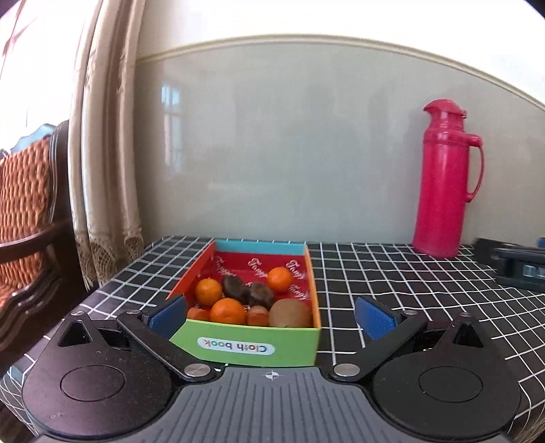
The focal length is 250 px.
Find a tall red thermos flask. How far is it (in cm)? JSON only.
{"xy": [445, 196], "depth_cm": 49.5}
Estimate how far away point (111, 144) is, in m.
0.566
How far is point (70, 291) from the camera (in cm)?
59.6
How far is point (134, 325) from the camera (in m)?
0.079
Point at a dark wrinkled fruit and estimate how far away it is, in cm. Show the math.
Pixel: (262, 295)
Edges: (249, 293), (274, 297)
Apparent size = √((274 − 249)² + (297 − 293)²) = 25 px
Physical size ≈ 3.5 cm
Depth = focal length × physical size / apparent size = 250 × 3.5 / 25 = 35.0 cm
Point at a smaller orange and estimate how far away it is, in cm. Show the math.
Pixel: (279, 277)
Edges: (268, 273), (290, 284)
Apparent size = √((290 − 268)² + (284 − 273)²) = 25 px
Physical size ≈ 3.9 cm
Depth = focal length × physical size / apparent size = 250 × 3.9 / 25 = 39.0 cm
